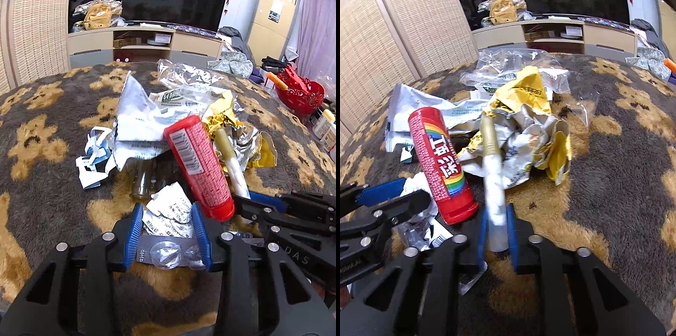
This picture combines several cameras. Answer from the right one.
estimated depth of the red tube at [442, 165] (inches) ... 4
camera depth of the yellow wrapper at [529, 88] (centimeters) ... 12
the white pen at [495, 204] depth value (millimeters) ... 108
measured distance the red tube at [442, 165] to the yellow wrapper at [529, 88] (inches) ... 4
